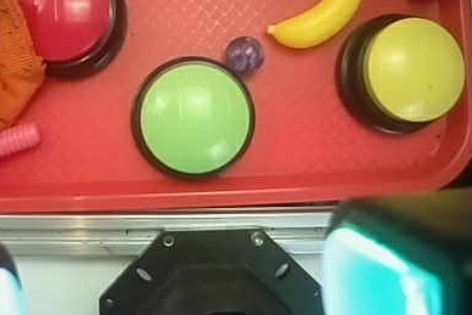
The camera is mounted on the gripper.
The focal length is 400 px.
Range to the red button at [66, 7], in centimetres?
25.9 centimetres
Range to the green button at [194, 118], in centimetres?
26.2 centimetres
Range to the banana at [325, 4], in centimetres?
27.8 centimetres
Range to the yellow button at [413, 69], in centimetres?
26.2 centimetres
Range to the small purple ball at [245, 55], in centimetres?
27.1 centimetres
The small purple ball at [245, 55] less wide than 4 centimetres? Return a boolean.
true
